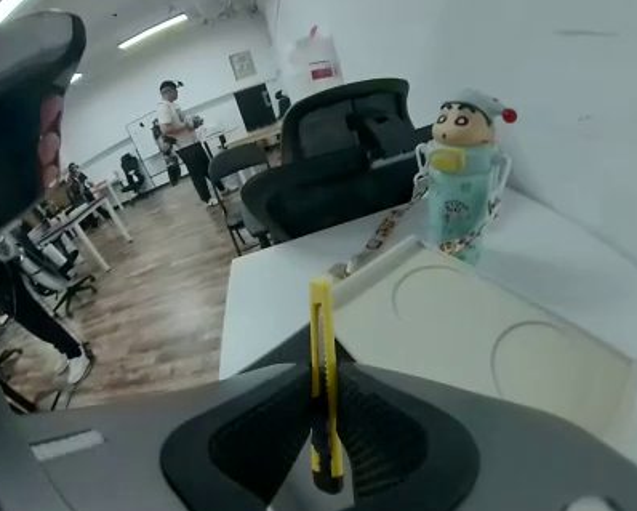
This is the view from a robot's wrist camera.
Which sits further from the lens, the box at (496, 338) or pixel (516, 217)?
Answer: Pixel (516, 217).
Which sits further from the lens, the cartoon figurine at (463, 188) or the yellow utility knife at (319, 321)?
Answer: The cartoon figurine.
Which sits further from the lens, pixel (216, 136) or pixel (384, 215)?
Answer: Pixel (216, 136).
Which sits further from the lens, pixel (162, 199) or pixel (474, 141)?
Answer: Pixel (162, 199).
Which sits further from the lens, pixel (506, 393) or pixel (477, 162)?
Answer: Pixel (477, 162).
